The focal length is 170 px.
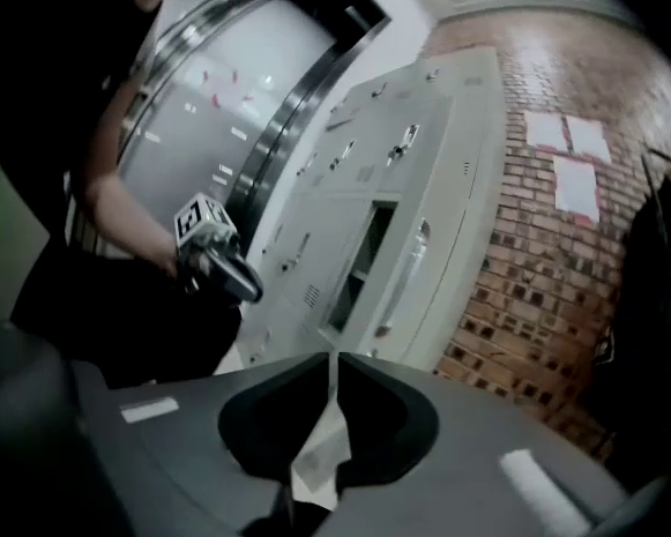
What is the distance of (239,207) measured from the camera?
95.6cm

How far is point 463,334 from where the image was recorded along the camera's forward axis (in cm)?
52.5

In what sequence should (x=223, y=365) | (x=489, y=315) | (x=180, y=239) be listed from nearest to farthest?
(x=180, y=239) → (x=489, y=315) → (x=223, y=365)

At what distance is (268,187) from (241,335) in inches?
33.80

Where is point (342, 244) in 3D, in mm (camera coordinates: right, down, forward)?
(22, -76, 541)

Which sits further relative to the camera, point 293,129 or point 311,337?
point 293,129

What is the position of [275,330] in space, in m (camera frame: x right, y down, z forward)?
(-0.249, 0.256, 0.674)

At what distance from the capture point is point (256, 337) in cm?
77.7

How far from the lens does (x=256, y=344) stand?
75.6cm

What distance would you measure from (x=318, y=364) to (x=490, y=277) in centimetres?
71.5

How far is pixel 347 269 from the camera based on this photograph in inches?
19.59

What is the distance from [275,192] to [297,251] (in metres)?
0.440

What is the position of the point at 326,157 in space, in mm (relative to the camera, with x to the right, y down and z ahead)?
(-47, -553, 792)

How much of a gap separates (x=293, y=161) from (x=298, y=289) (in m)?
0.760

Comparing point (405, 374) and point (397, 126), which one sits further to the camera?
point (397, 126)

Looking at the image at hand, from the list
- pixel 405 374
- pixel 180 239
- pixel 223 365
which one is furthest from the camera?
pixel 223 365

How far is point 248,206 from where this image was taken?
92.2 centimetres

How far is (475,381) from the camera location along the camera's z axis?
437 mm

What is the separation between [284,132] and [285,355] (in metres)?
1.264

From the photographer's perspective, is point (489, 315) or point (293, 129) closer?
point (489, 315)

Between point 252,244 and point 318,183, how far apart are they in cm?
48.0

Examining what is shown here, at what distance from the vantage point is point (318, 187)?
74.9 cm

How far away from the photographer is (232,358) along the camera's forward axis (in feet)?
2.728
